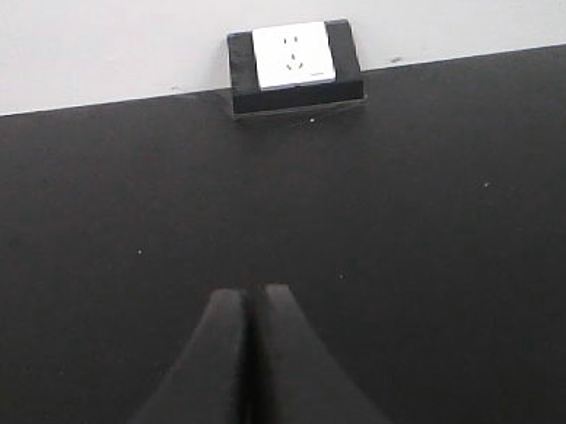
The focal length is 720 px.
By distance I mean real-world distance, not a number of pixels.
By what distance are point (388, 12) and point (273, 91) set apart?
0.180m

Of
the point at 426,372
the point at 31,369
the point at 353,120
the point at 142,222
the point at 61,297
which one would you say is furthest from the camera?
the point at 353,120

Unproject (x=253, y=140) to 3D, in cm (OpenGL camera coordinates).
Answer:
(-3.1, 7.4, -72.9)

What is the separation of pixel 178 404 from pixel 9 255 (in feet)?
1.804

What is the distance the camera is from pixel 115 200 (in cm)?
64.9

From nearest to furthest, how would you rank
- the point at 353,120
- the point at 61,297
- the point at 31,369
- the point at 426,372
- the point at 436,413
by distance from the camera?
1. the point at 436,413
2. the point at 426,372
3. the point at 31,369
4. the point at 61,297
5. the point at 353,120

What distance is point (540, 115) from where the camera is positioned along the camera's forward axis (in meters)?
0.709

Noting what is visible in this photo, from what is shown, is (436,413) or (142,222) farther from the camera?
(142,222)

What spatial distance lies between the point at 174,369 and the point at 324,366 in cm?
1.9

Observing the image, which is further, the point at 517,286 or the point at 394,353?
the point at 517,286

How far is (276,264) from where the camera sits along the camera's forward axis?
54.2 cm

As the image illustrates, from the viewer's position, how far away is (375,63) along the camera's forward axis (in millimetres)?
866

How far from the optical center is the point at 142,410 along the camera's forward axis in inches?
3.10

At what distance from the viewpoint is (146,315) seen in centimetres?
50.4

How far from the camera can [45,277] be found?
555 mm

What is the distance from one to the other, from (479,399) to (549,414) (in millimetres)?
36

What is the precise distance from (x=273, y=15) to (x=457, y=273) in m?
0.437

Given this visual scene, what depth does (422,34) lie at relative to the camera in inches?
33.53

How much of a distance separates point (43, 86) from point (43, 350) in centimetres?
45.7

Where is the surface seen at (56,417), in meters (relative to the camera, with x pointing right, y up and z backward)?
(-0.135, -0.122, -0.430)

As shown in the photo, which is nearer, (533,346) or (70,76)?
(533,346)

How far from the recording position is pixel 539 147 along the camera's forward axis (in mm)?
655

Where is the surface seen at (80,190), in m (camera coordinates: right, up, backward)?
(-0.193, 0.021, -0.671)
